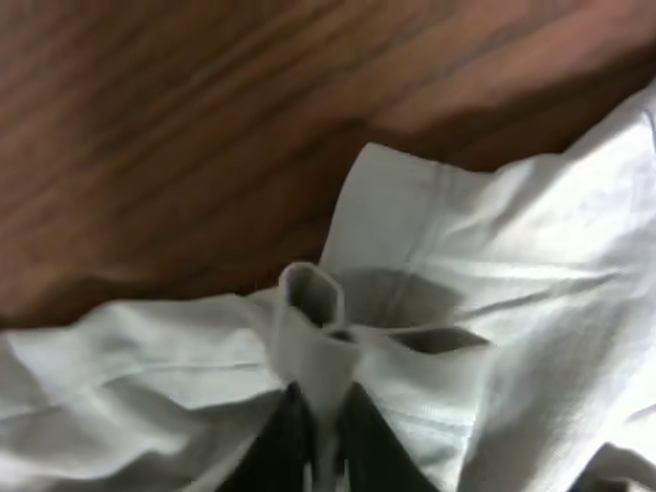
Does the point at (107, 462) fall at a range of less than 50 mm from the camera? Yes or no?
No
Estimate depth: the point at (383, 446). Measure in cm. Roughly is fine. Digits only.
6
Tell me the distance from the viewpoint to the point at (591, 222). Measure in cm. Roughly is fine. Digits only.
10
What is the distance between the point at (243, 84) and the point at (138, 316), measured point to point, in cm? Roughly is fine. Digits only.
6
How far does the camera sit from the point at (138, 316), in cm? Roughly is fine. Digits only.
11
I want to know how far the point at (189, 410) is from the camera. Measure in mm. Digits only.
120
